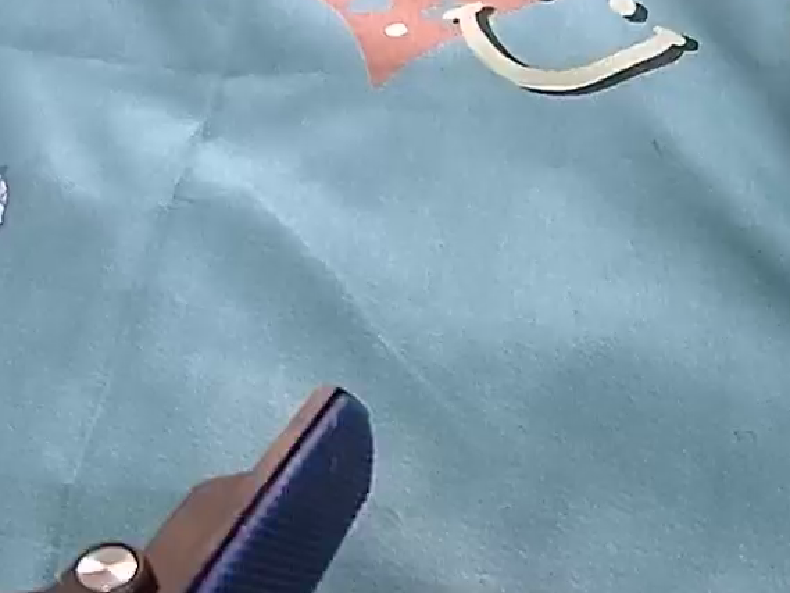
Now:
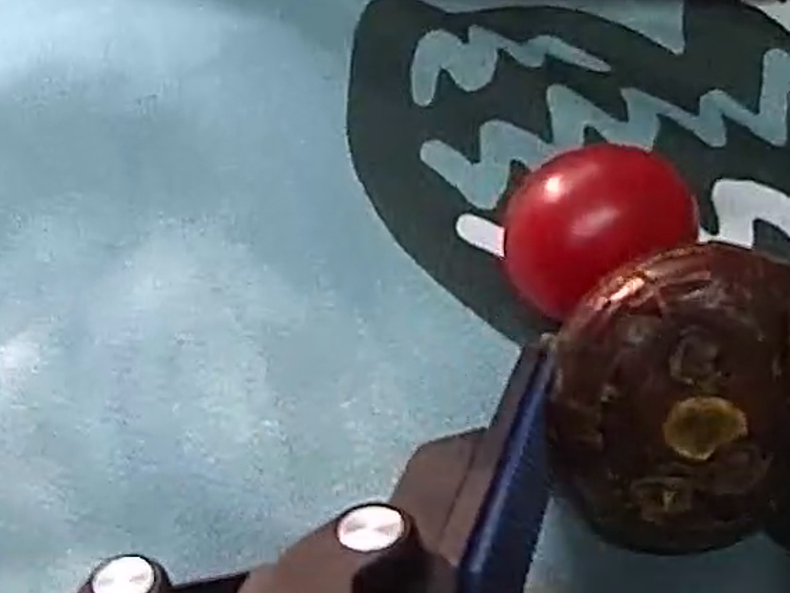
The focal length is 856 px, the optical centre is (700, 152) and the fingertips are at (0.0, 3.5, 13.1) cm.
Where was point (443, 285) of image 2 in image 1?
out of view
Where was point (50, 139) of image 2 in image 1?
[632, 435]
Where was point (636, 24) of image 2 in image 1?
out of view
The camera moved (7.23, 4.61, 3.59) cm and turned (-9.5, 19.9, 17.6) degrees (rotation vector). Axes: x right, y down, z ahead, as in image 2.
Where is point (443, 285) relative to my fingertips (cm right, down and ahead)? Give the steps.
In image 1: out of view, so can't triangulate
Depth by eye ≈ 13.6 cm
Right of the camera ≈ -4.3 cm
Down from the camera ≈ 2.2 cm
From the fingertips = (right, down, depth) − fingertips = (-4.3, 2.2, 13.6) − (0.0, 3.5, 13.1) = (-4.3, -1.3, 0.5) cm
Would closing now pinch that exact spot? maybe
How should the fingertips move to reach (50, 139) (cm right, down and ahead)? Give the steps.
In image 1: (632, 435)
Lens distortion: too large to triangulate
Depth by eye ≈ 13.8 cm
Right of the camera ≈ -13.3 cm
Down from the camera ≈ -0.3 cm
From the fingertips = (right, down, depth) − fingertips = (-13.3, -0.3, 13.8) − (0.0, 3.5, 13.1) = (-13.3, -3.8, 0.7) cm
Would closing now pinch that exact spot? no
